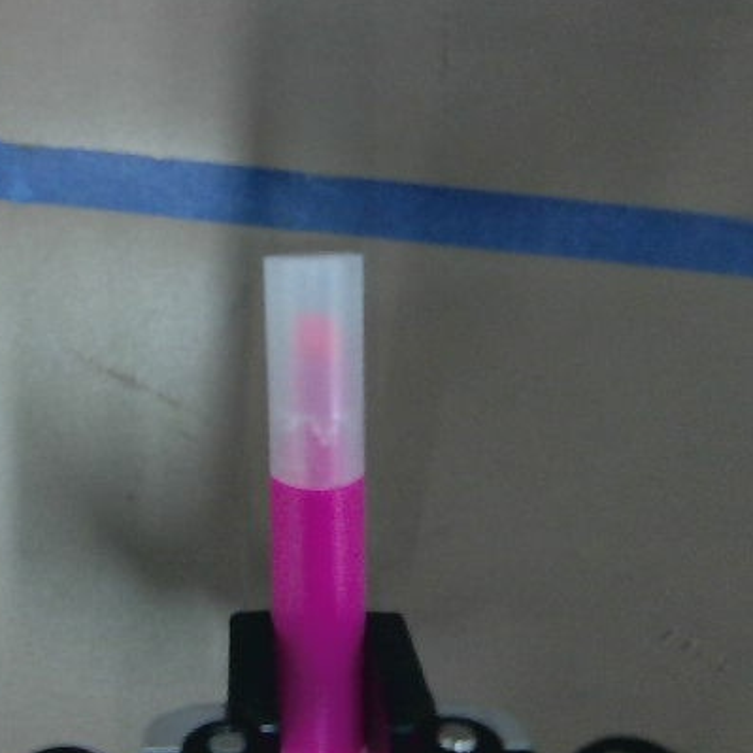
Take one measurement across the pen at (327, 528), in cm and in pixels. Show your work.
True size ≈ 1.5 cm
Edge pixels: (272, 530), (362, 528)
Size in the image = √((362 - 272)² + (530 - 528)²) = 90 px
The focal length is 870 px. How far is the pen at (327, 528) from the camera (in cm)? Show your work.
Distance = focal length · true size / size in the image = 870 · 1.5 / 90 = 14.5 cm
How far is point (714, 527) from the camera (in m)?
0.16
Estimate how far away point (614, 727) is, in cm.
16.9
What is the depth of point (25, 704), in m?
0.17
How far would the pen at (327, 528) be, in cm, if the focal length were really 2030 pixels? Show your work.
Distance = focal length · true size / size in the image = 2030 · 1.5 / 90 = 33.8 cm
